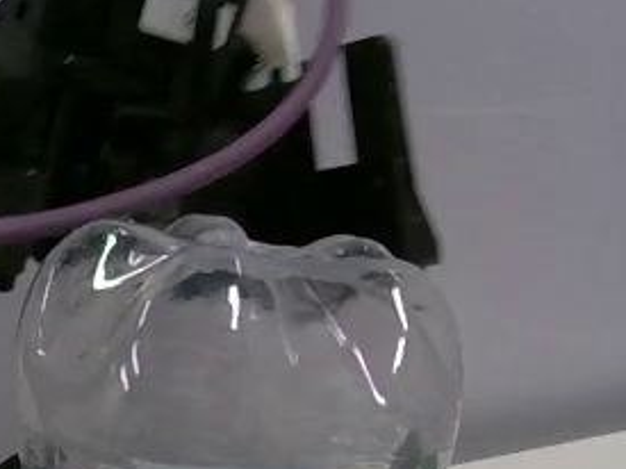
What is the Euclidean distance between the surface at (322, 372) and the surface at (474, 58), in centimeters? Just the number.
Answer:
53.4
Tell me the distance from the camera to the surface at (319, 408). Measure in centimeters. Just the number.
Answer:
10.2
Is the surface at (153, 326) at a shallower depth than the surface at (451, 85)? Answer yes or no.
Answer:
Yes.
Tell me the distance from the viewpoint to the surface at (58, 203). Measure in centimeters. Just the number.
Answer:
28.4
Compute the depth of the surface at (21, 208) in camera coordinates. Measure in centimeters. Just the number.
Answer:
26.8
